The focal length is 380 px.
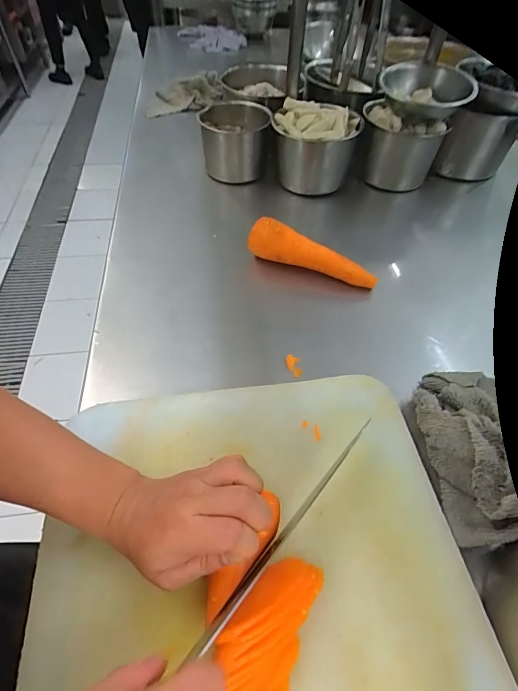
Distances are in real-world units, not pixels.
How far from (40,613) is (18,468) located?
114mm

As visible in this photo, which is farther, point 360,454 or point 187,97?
point 187,97

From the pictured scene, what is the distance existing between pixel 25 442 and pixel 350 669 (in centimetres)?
29.0

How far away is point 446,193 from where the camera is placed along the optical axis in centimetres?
73.9

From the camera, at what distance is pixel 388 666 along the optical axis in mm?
277

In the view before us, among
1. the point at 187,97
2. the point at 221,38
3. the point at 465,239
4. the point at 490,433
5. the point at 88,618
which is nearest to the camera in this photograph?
the point at 88,618

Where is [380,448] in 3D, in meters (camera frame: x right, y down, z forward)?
(0.117, 0.099, 0.363)

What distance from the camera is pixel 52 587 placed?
295 mm

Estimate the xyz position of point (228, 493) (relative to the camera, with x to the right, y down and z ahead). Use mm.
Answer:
(-21, 102, 261)

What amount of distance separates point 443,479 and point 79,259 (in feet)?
5.951

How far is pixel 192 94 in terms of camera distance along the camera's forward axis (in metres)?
0.913

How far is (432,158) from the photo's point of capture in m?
0.707

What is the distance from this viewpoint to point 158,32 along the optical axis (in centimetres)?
130.9

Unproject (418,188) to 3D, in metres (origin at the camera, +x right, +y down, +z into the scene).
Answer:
(0.310, -0.305, 0.733)

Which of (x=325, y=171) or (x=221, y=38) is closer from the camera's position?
(x=325, y=171)

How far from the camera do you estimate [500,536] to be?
0.317 metres

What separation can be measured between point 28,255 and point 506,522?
6.824 feet

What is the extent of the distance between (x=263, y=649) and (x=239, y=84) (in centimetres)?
93.4

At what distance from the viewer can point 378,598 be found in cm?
30.5

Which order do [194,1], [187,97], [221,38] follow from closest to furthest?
[187,97], [221,38], [194,1]

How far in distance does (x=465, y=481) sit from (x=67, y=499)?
13.41 inches

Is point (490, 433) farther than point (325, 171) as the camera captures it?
No

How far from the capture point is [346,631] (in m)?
0.290
